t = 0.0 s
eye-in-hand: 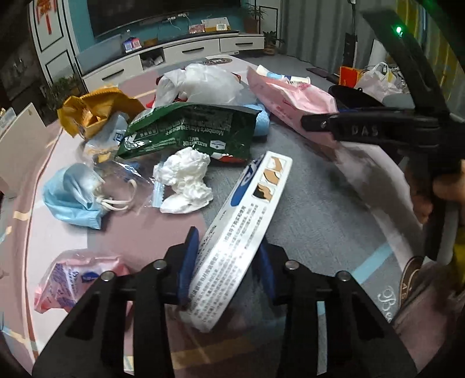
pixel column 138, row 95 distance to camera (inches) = 12.5
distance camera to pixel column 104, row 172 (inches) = 6.4
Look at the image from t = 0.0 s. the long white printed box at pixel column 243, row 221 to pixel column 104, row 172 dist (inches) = 6.2
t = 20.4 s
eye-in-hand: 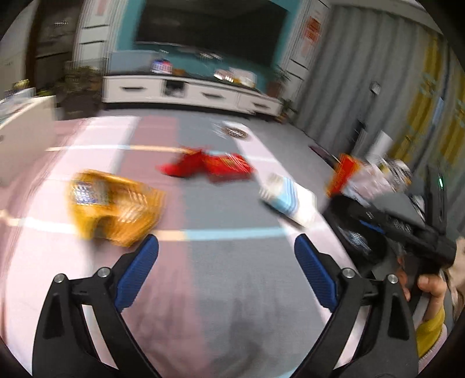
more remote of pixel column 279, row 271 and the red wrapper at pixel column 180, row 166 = red wrapper at pixel column 180, row 166
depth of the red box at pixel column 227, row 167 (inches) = 12.8
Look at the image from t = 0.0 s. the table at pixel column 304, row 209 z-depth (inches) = 5.8
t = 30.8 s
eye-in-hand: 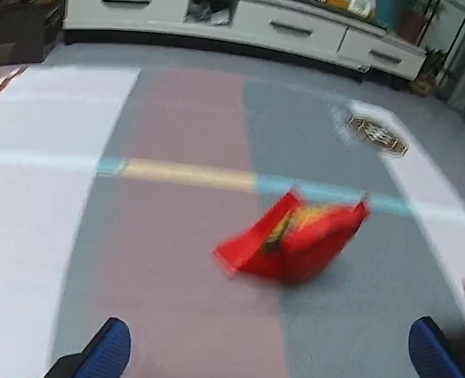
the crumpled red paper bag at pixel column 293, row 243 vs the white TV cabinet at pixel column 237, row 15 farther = white TV cabinet
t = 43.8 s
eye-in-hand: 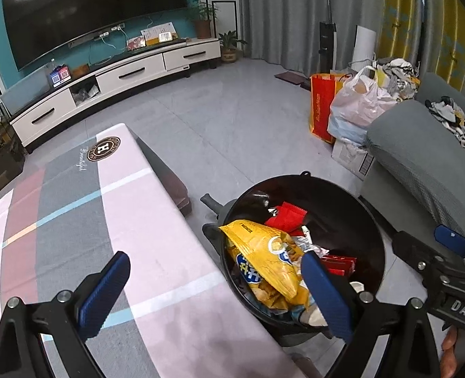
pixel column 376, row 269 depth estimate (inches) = 8.6
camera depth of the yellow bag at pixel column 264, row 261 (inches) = 7.7
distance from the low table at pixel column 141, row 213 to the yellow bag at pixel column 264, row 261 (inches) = 7.1
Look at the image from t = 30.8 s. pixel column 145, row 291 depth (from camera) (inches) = 7.1
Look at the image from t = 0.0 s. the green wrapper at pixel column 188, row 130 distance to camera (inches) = 6.1
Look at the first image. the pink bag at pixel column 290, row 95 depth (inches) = 6.8
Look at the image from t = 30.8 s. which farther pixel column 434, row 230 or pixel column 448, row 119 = pixel column 448, row 119
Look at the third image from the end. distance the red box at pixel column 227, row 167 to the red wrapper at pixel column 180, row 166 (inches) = 3.3
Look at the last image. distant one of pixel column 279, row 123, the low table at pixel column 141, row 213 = pixel column 279, row 123
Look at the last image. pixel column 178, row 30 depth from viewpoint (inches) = 64.1
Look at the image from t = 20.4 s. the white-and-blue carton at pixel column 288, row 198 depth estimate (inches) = 11.1
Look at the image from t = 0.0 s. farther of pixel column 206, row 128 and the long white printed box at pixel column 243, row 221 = pixel column 206, row 128
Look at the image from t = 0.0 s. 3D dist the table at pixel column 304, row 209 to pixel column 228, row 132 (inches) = 3.9
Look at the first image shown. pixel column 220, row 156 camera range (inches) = 6.6
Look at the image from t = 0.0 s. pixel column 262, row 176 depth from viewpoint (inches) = 4.6
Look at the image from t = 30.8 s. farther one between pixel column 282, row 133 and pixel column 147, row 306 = pixel column 282, row 133
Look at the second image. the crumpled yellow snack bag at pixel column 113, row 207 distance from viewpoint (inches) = 6.7
